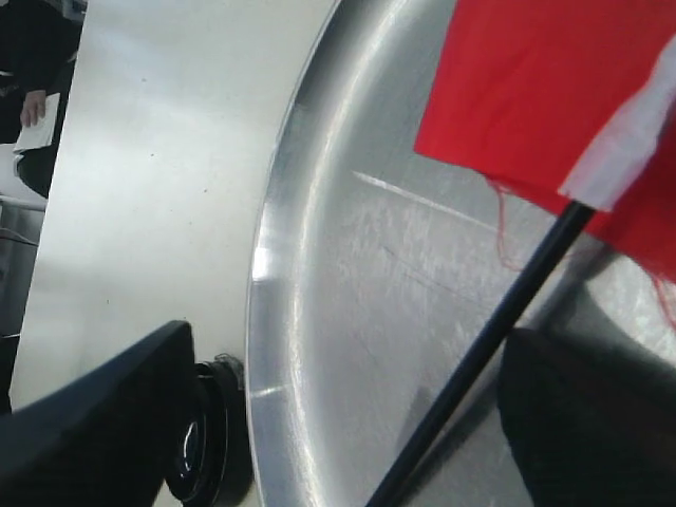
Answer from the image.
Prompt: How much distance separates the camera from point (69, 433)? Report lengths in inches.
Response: 2.7

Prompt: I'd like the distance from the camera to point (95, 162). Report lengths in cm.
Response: 49.1

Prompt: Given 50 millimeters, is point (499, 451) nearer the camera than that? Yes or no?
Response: no

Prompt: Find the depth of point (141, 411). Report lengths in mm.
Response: 90

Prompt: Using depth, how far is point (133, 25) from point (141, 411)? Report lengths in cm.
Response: 43.2

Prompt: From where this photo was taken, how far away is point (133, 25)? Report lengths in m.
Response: 0.444

